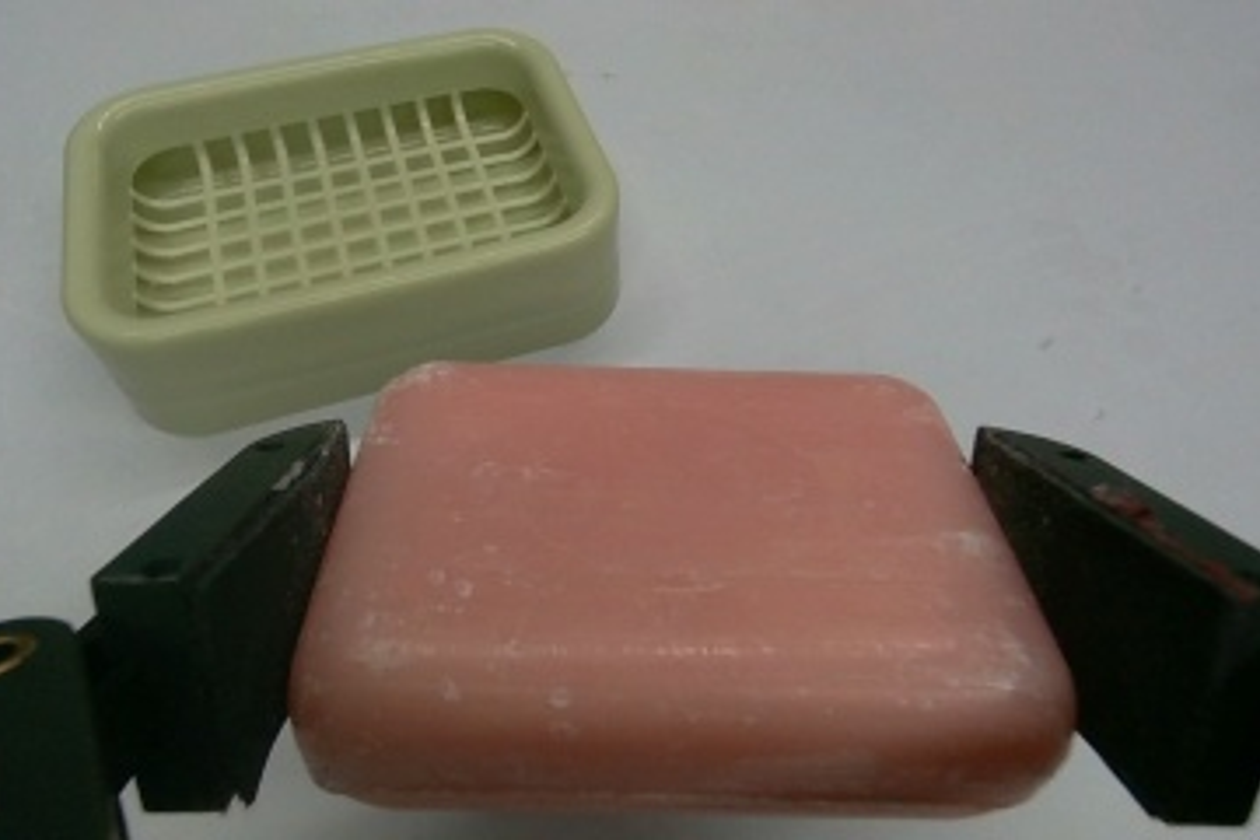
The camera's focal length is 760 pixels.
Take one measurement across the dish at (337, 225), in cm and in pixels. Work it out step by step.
Physical size: about 12.1 cm
Edge pixels: (63, 288), (608, 160)
Size in the image = sqrt((608 - 63)^2 + (288 - 160)^2) = 560 px
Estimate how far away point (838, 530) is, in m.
0.08
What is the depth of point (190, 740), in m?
0.06
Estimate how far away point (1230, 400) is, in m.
0.19
